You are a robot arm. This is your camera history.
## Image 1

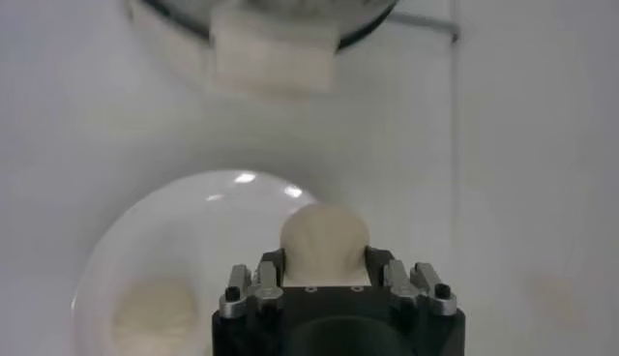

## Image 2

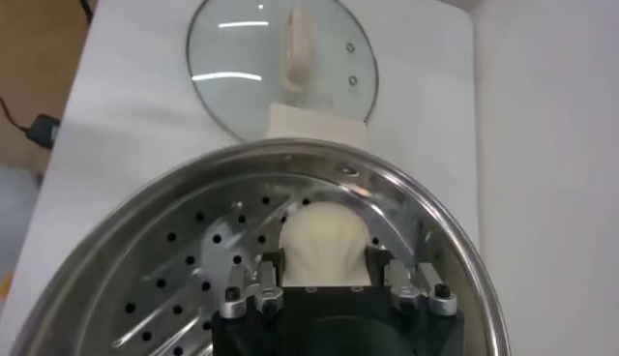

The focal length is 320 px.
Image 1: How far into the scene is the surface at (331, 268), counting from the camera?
about 8.9 inches
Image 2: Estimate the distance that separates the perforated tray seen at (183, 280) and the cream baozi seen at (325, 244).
about 4.3 inches
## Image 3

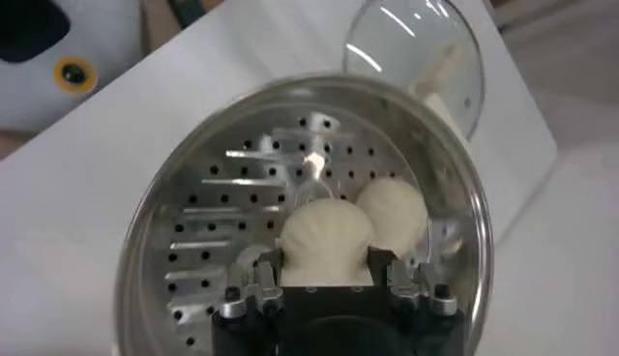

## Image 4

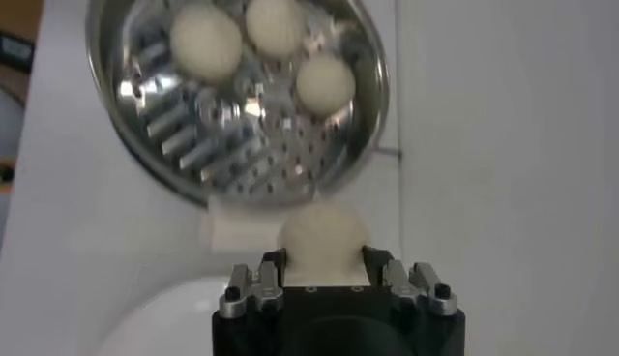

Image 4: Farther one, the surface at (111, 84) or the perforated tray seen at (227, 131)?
the perforated tray seen at (227, 131)
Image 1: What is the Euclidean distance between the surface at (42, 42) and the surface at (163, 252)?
about 9.8 inches
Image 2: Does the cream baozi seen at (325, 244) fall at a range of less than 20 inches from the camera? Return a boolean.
true
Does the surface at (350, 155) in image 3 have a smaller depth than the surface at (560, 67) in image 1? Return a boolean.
true
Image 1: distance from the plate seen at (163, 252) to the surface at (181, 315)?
about 2.9 inches
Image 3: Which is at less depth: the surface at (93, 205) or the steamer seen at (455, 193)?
the steamer seen at (455, 193)
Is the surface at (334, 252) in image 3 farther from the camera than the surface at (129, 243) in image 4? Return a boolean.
false
